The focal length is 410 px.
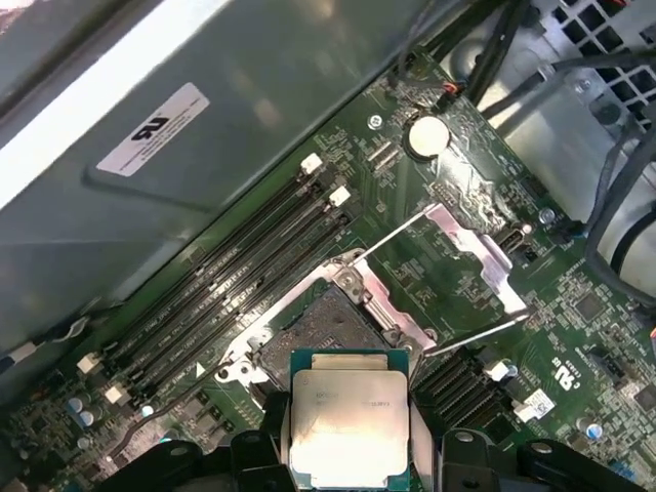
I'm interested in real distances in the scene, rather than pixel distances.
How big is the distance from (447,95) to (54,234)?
0.172 meters

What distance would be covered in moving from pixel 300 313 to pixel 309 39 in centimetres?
13.2

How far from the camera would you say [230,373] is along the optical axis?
0.213 metres

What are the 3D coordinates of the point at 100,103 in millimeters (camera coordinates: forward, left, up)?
(63, 35, 23)

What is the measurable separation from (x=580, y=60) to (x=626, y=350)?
0.153 m

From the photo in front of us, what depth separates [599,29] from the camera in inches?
7.62

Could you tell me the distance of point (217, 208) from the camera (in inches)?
7.93

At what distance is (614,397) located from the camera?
0.700ft

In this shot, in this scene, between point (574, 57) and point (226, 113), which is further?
point (574, 57)

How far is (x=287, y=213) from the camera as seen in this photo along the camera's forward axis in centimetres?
20.7

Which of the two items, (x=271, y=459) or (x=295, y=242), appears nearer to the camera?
(x=271, y=459)

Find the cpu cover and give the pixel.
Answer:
[467, 239]

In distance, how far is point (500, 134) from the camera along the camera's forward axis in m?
0.223

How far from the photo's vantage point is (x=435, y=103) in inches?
8.20

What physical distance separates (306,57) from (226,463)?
0.122 metres

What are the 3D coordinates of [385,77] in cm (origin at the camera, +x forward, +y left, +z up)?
(20.8, -3.1, 8.9)

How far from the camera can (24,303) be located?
0.136 metres
